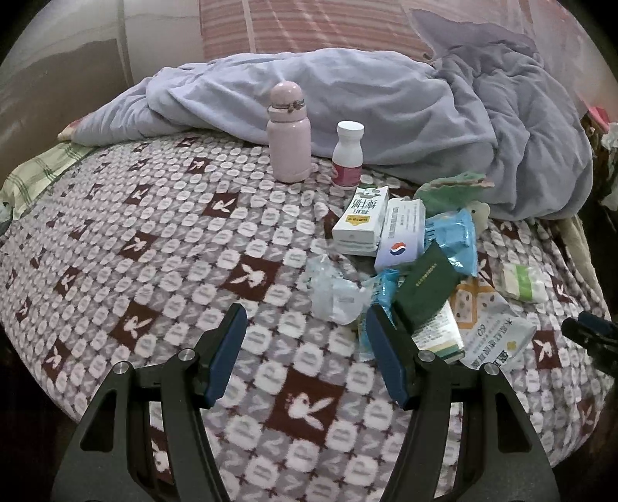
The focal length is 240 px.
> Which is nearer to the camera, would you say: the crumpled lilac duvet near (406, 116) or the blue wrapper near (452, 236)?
blue wrapper
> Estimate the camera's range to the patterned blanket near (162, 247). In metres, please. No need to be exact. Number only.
0.28
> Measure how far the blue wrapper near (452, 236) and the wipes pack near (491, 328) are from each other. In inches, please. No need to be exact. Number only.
4
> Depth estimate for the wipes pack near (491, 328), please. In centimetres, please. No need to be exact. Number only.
18
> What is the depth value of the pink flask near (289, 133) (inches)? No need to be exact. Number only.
13
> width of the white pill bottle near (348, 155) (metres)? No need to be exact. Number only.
0.05
